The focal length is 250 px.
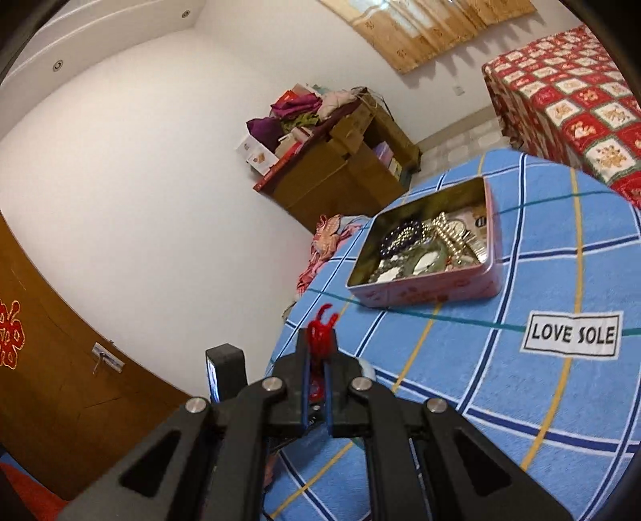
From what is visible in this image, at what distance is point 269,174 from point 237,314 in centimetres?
81.9

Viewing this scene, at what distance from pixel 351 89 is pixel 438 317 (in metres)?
2.138

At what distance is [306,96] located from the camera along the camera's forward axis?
1390 mm

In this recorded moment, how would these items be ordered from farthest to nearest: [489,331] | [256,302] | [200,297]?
[256,302] → [200,297] → [489,331]

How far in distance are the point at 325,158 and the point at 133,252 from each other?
1.083 meters

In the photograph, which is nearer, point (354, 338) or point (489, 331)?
point (489, 331)

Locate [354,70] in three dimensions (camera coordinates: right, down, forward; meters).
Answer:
(0.351, -1.721, 1.535)

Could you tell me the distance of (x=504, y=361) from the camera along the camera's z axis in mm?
149

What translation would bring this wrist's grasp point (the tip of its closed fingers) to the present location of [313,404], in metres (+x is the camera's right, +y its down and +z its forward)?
(0.000, 0.093, 0.090)

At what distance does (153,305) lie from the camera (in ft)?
3.296

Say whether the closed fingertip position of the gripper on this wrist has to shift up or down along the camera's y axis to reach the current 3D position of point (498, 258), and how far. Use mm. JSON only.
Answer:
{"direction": "up", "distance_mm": 52}

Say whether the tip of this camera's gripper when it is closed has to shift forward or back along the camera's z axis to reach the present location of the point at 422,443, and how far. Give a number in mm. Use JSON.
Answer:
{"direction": "back", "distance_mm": 73}

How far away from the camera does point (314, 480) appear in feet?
0.632

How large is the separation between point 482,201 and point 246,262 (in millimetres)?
1240

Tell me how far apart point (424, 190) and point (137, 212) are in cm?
128.3

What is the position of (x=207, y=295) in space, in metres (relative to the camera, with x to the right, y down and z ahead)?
(-0.544, 0.113, 1.187)

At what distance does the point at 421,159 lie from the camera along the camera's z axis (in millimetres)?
1888

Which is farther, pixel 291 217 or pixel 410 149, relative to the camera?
pixel 410 149

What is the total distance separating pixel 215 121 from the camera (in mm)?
1369

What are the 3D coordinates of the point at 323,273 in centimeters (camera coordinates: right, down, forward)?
(2.2, 0.0, 50.1)

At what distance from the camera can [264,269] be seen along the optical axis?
1.408 metres

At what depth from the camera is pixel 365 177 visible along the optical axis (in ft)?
4.008

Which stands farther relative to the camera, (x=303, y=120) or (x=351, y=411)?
(x=303, y=120)

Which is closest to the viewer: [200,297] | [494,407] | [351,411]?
[351,411]

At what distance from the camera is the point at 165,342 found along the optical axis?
1010 mm

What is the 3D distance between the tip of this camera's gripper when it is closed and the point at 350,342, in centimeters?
21.0

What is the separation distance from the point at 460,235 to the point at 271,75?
8.063 ft
